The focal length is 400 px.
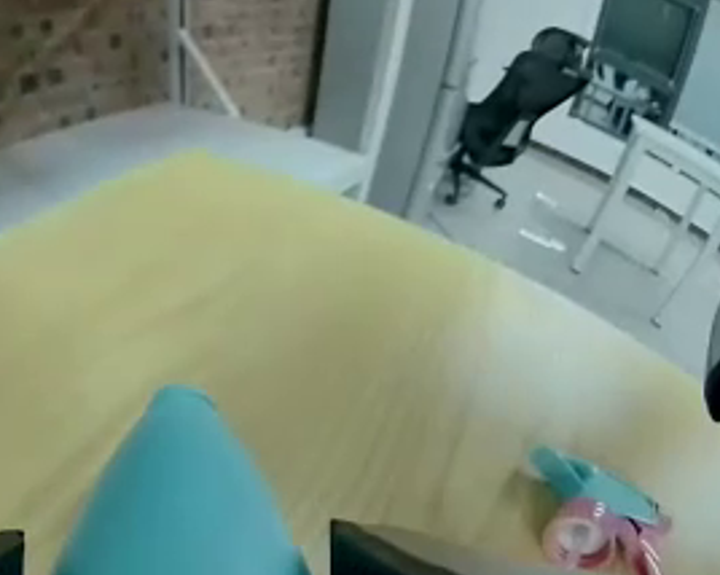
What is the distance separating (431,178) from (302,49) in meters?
0.786

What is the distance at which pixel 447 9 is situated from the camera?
1.414 meters

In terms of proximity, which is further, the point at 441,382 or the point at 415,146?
the point at 415,146

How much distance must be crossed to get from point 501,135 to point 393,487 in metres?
2.325

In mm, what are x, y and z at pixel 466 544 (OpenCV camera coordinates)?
(54, 109, 171)

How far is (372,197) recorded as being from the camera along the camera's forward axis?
188.2 cm

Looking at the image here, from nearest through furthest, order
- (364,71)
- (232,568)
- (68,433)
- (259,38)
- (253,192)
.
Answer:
(232,568) < (68,433) < (253,192) < (259,38) < (364,71)

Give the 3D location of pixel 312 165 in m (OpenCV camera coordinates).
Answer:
(-0.082, -0.239, 0.804)

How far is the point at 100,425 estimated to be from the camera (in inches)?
5.95

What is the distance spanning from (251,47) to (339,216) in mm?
1317

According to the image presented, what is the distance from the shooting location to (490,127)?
2.262 metres

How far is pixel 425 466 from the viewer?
0.643 ft

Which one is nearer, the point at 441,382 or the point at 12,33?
the point at 441,382

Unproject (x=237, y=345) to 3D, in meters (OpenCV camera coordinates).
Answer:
(-0.065, 0.032, 0.216)

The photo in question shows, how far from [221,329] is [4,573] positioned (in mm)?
179

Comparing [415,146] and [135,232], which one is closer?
[135,232]

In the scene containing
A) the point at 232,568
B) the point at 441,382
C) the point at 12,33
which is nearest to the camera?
the point at 232,568

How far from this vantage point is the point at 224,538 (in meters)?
0.072

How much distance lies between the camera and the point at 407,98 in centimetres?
161.6

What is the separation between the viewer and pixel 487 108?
2.243 m

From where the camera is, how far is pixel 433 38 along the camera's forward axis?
4.859 ft

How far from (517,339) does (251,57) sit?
1.461 m

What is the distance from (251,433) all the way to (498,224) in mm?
2511
